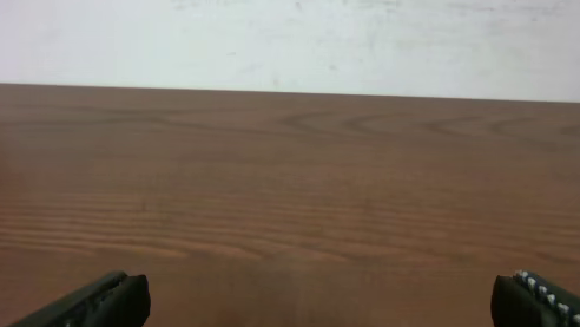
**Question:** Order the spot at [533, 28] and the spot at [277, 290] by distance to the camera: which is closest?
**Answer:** The spot at [277, 290] is nearer the lens.

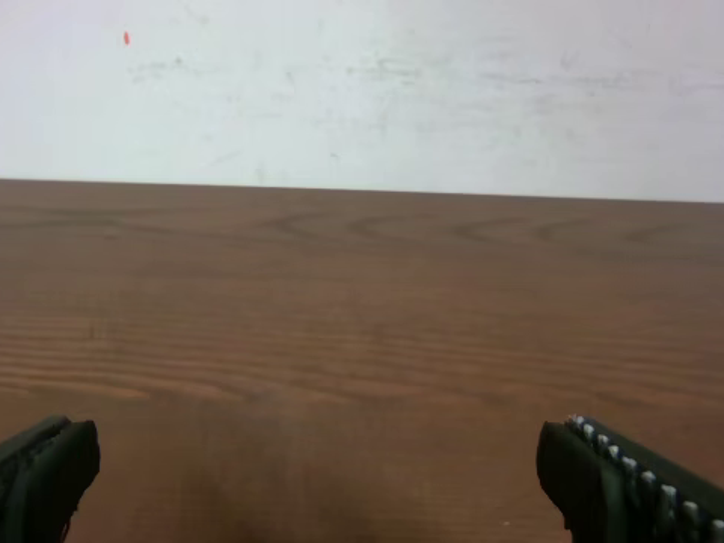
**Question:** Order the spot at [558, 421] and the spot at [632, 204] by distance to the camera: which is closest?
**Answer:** The spot at [558, 421] is nearer the lens.

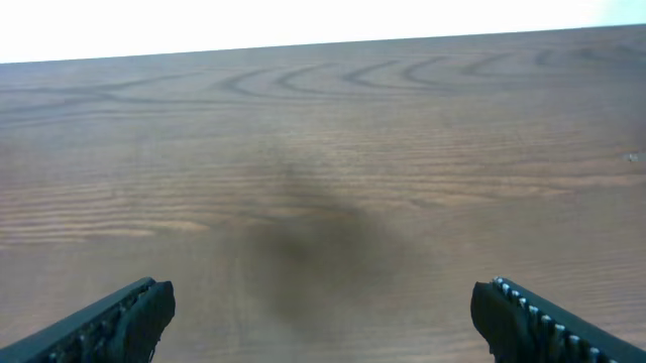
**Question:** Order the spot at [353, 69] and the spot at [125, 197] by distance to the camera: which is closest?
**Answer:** The spot at [125, 197] is nearer the lens.

